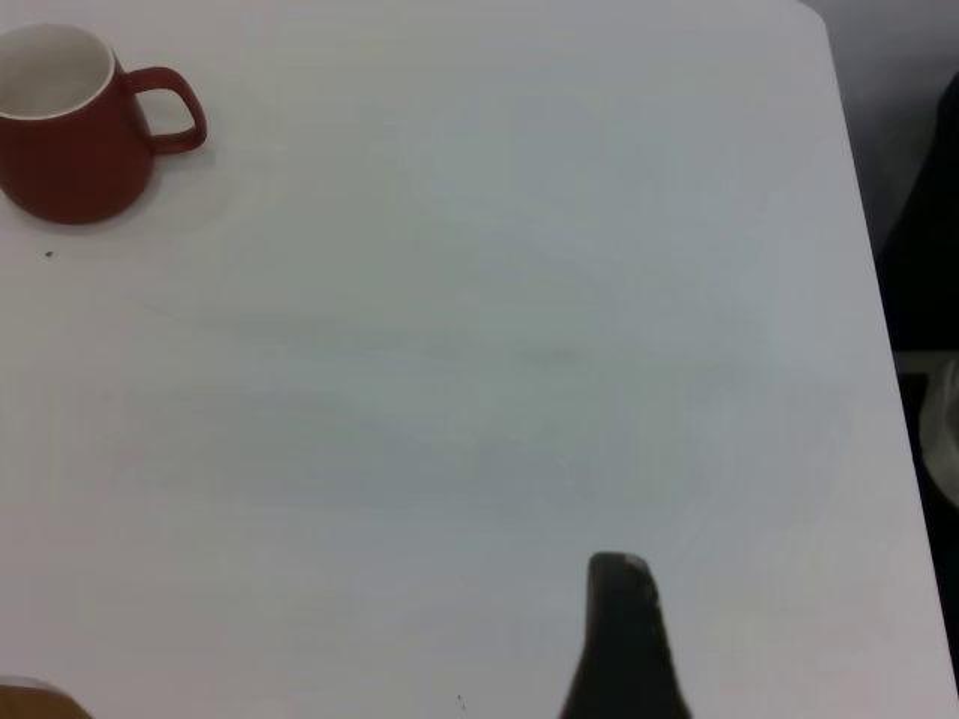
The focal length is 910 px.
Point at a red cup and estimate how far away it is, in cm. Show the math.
Pixel: (75, 135)
Edges: (104, 42), (104, 219)
Apparent size = 219 - 42 = 177 px
Physical size ≈ 10.1 cm
Depth = focal length × physical size / apparent size = 910 × 10.1 / 177 = 51.9 cm
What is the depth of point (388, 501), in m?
0.48
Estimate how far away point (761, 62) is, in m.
0.67
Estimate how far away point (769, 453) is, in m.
0.51
